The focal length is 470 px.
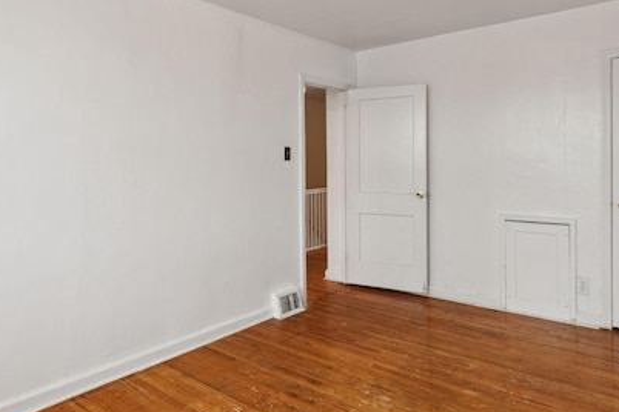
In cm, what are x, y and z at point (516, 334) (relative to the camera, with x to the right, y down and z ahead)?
(151, 93, 373)

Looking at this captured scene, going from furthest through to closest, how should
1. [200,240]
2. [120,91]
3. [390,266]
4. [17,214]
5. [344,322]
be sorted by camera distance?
[390,266], [344,322], [200,240], [120,91], [17,214]

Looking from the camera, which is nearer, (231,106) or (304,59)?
(231,106)

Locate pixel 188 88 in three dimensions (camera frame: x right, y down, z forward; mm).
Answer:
(-848, -824, 3119)

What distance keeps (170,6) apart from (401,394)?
2784 mm

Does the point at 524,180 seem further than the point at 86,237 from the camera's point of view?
Yes

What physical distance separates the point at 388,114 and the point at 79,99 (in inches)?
116

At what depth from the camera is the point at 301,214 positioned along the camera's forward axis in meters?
4.17

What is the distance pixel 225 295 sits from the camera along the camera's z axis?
11.6ft

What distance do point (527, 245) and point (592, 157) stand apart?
2.78 feet

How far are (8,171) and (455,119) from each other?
3643 mm

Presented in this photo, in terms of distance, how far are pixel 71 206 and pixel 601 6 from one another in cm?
402

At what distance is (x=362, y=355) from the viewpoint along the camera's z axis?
10.7ft

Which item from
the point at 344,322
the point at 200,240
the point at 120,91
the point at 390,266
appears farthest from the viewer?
the point at 390,266

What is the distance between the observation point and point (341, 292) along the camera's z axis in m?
4.75

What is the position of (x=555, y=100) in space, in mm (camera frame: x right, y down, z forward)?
(1956, -864, 3920)

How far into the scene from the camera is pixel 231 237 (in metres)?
3.56

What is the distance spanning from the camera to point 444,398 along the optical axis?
2716 millimetres

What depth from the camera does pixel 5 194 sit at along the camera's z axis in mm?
2223

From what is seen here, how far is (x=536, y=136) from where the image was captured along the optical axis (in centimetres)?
402

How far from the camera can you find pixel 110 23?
2614mm

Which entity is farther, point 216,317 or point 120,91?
point 216,317

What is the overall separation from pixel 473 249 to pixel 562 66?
1683mm
